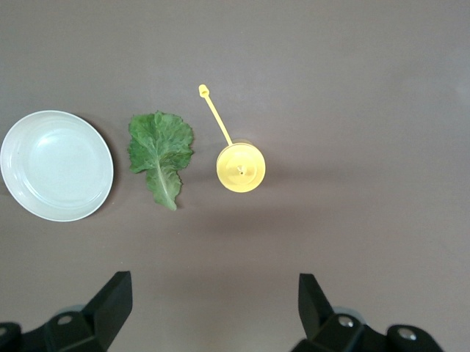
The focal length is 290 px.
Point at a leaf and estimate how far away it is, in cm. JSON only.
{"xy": [158, 150], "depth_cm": 50.1}
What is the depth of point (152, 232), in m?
0.55
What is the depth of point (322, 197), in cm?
53.4
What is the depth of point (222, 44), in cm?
48.9
